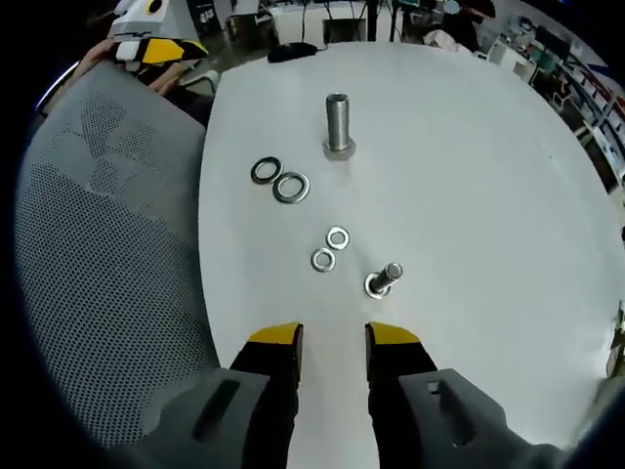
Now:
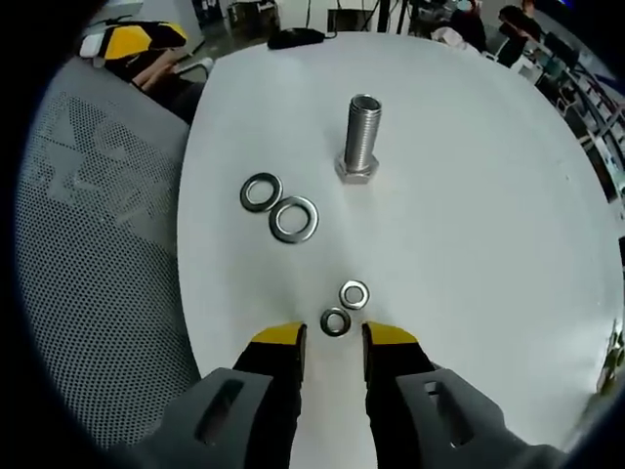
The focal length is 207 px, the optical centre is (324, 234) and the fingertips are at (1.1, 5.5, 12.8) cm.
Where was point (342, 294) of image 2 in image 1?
[328, 238]
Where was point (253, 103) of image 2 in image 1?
[259, 107]
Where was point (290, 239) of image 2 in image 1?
[288, 200]
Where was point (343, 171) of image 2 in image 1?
[328, 151]
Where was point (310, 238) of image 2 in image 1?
[303, 199]
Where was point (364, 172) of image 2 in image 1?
[343, 150]
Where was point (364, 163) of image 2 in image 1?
[343, 144]
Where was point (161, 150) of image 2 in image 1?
[182, 147]
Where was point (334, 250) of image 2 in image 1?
[322, 207]
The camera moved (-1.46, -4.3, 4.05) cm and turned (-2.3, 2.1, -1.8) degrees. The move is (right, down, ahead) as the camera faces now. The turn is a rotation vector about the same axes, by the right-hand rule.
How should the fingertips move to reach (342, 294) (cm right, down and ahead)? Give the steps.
Same point in image 1: (328, 238)
Lens distortion: small
Without the rotation = (328, 238) rotated by (2.3, -2.1, 1.8) degrees = (320, 230)
Disparity in y = 230 − 294 = -64 px
Pixels from centre = 230 − 234 = -4 px
Depth = (focal length × move down − pixels from centre × move ahead) / disparity = (207 × (-4.3) − (-4) × 4.05) / (-64) = (-890.1 − (-16.2)) / (-64) = -873.9 / (-64) = 13.7 cm
Right of the camera = (x − centre x) × depth / focal length = (342 − 324) × 13.7 / 207 = 1.2 cm
Down from the camera = (y − centre y) × depth / focal length = (294 − 234) × 13.7 / 207 = 4.0 cm
Offset = (right, down, depth) − fingertips = (1.2, 4.0, 13.7) − (1.1, 5.5, 12.8) = (0.1, -1.5, 0.9) cm
Between the fingers? maybe
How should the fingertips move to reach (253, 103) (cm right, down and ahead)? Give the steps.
Same point in image 1: (259, 107)
Lens distortion: too large to triangulate
Depth ≈ 20.5 cm
Right of the camera ≈ -8.7 cm
Down from the camera ≈ -16.0 cm
Offset = (right, down, depth) − fingertips = (-8.7, -16.0, 20.5) − (1.1, 5.5, 12.8) = (-9.8, -21.5, 7.7) cm
Between the fingers? no
